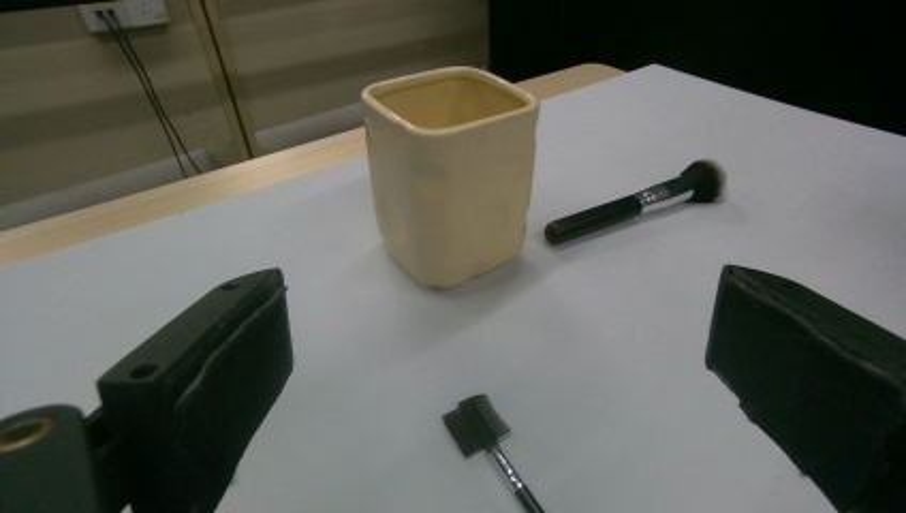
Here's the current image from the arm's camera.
Tell me how far into the scene the cup sits, measured from the camera. (Unit: mm) Leave out the unit. 235
Teleop here, how wide is the cup so I can set the jaws in mm? Leave out the unit. 95
